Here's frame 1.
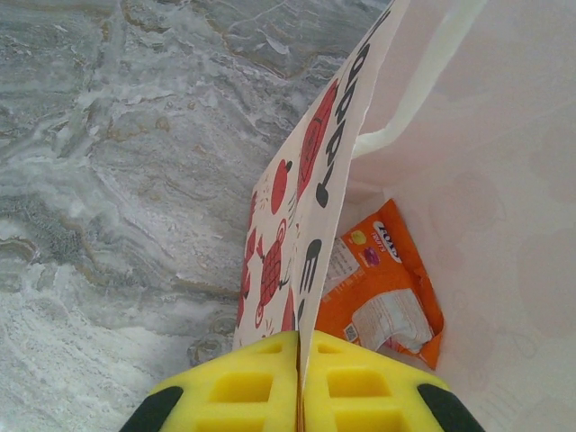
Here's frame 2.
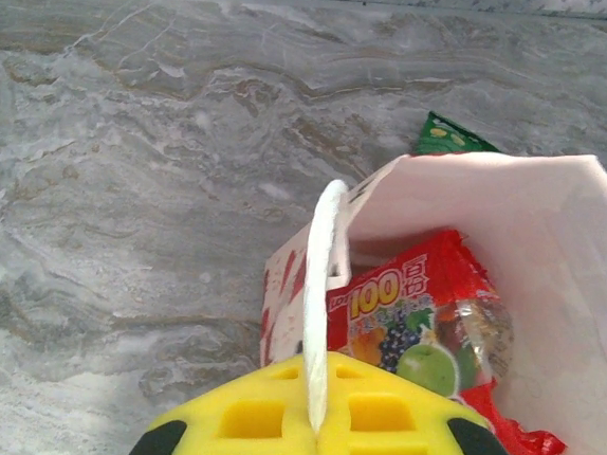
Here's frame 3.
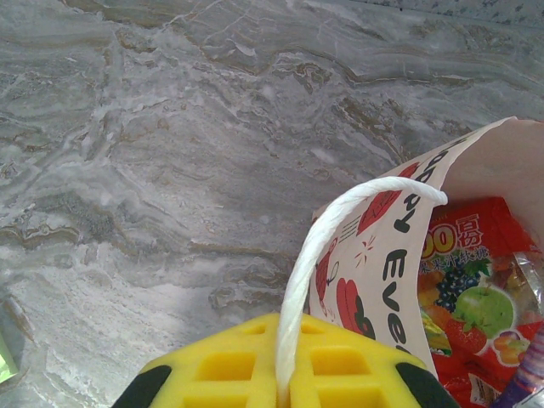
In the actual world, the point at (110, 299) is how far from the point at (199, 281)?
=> My estimate is 9.0cm.
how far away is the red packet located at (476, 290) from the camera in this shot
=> Approximately 24.4cm.
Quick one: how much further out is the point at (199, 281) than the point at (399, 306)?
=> By about 23.5cm.
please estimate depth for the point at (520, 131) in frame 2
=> Close to 53.3cm.
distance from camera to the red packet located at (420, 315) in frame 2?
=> The camera is 26.1cm from the red packet located at (420, 315) in frame 2.
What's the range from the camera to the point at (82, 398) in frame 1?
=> Roughly 27.5cm from the viewpoint.
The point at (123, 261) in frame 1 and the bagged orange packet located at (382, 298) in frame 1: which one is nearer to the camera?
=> The bagged orange packet located at (382, 298) in frame 1 is closer.
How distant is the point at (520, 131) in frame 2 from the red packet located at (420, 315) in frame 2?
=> Best guess: 38.8cm.
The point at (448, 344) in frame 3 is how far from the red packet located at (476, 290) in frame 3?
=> Estimated: 4.5cm.
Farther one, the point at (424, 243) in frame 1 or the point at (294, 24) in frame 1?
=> Farther: the point at (294, 24) in frame 1
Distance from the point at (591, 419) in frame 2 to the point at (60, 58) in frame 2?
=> ~55.0cm
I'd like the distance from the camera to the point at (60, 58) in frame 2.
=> I'd say 43.7cm.
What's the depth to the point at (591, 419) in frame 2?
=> Maybe 23.2cm.
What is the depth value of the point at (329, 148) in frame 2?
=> 46.8cm or so.
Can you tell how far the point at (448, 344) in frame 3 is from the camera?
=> Roughly 24.4cm from the viewpoint.
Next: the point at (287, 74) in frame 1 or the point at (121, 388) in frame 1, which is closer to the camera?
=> The point at (121, 388) in frame 1, it seems.
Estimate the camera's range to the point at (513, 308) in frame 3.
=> Looks like 22.5cm.
